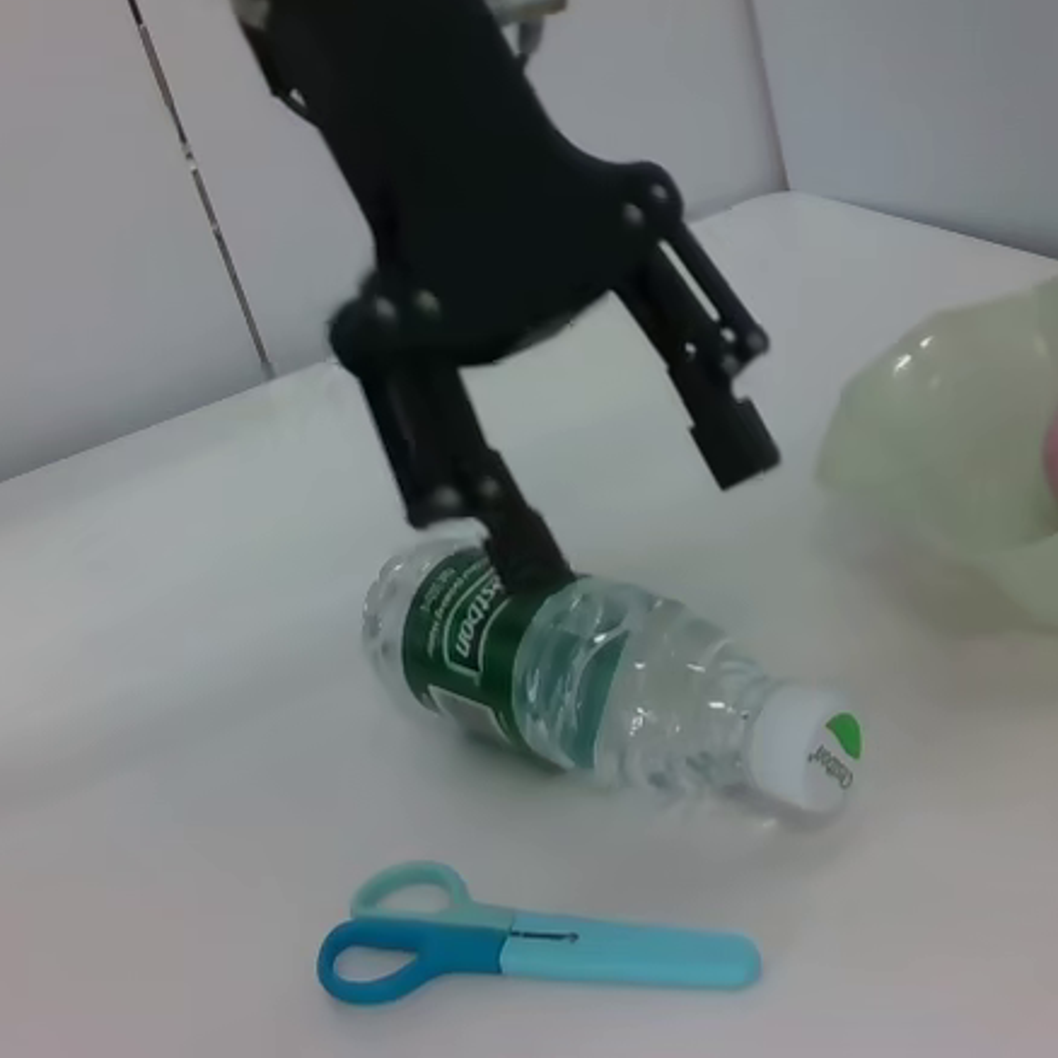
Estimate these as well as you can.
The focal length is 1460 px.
the bottle at 597,677, width
2.2 inches
Report the depth value at the bottle at 597,677.
16.9 inches
Please tell me the depth of the pale green fruit plate at 936,436 as seen from the camera.
21.3 inches
